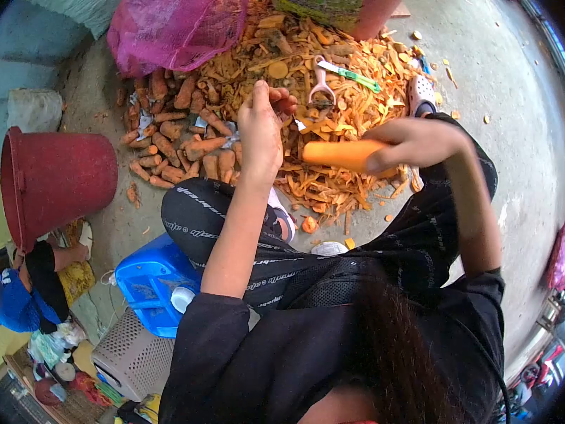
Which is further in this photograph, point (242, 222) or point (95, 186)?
point (95, 186)

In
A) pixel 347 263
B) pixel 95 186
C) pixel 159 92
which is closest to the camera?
pixel 347 263

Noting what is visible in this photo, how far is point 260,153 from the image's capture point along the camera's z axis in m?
0.240

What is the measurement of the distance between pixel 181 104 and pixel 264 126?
1.685 ft

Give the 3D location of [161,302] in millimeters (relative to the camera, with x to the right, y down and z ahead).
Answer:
(-305, 233, 458)

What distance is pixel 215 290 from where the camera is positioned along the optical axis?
0.285 m

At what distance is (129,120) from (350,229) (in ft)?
3.100

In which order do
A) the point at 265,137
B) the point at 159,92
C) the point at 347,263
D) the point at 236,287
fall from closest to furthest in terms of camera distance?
the point at 265,137 → the point at 236,287 → the point at 347,263 → the point at 159,92

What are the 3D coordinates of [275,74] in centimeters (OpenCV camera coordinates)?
(-1.4, -34.3, 46.3)

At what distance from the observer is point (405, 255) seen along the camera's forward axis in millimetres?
325

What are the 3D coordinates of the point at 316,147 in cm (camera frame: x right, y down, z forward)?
(4.2, -7.7, 25.2)

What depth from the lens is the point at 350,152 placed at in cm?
23.6

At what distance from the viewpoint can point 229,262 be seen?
0.924 ft

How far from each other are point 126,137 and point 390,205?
0.999 meters

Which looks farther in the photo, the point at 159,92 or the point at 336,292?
the point at 159,92

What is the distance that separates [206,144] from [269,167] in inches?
18.78

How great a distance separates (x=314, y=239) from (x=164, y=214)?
530 millimetres

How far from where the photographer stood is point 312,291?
1.084 feet

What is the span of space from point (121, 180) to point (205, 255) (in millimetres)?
751

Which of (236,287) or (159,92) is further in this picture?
(159,92)

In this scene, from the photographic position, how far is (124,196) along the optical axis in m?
0.769

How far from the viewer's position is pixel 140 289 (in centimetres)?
48.8

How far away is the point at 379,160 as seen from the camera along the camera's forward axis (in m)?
0.202
